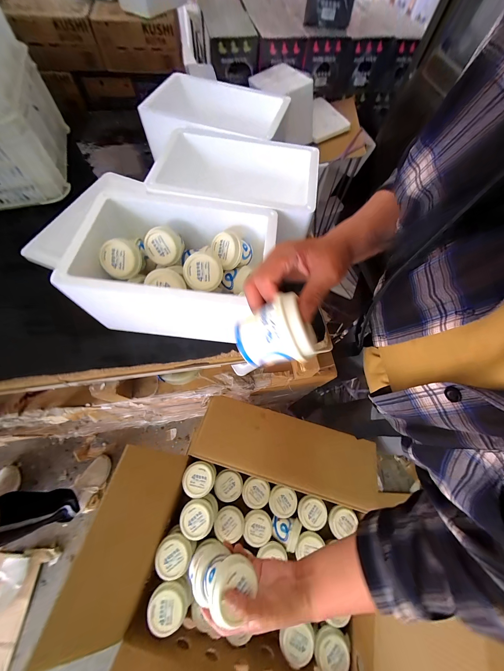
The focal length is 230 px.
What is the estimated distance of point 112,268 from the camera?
1.393 feet

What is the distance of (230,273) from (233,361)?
189mm

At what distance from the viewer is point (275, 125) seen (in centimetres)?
60.4

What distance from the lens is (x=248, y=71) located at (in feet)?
3.094

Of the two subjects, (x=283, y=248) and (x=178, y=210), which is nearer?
(x=283, y=248)

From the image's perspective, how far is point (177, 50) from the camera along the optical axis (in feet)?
2.686

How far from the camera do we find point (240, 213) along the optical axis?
0.439 meters

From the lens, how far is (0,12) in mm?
542

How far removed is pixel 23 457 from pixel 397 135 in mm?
2261

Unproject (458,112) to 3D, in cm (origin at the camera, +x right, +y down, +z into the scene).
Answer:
(15.8, -17.0, 17.5)

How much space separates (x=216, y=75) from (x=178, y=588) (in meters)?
1.598

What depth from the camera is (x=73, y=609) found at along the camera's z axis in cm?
34.9

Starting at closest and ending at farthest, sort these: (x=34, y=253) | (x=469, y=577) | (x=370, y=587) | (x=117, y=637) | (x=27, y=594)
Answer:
1. (x=469, y=577)
2. (x=370, y=587)
3. (x=117, y=637)
4. (x=34, y=253)
5. (x=27, y=594)

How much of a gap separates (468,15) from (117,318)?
140.2 centimetres

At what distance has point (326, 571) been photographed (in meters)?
0.334

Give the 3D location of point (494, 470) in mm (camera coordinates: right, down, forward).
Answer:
(180, 101, 171)

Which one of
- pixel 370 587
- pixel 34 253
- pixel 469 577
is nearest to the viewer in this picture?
pixel 469 577

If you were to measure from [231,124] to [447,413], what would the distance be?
860 millimetres

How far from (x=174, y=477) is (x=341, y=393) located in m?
1.039

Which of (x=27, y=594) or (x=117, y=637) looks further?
(x=27, y=594)

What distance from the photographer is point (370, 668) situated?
1.421 ft

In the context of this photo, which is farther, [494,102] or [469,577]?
[469,577]

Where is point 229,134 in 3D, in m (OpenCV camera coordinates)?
(-0.051, -0.463, 0.528)
